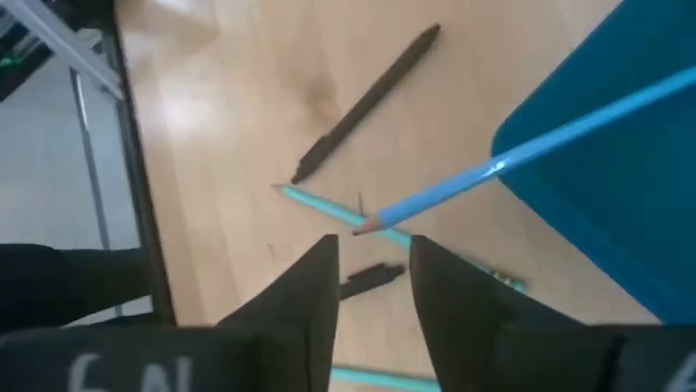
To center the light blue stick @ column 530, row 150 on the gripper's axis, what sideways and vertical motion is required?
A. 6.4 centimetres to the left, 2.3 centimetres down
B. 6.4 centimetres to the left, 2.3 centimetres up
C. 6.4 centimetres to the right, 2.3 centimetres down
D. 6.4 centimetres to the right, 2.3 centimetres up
D.
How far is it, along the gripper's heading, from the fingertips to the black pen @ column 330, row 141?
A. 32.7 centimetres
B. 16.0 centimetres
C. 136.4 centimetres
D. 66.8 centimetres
B.
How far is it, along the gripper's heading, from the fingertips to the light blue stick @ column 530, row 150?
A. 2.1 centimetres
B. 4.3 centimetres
B.
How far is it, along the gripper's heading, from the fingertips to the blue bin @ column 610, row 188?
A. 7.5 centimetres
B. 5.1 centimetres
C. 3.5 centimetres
A.
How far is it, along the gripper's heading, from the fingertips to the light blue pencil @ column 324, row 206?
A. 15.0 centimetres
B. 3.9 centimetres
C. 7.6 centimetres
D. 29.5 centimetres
A.
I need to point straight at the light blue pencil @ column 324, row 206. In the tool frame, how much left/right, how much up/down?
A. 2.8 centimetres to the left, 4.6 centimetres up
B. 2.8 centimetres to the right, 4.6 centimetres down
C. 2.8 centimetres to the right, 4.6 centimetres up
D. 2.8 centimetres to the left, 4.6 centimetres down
D.
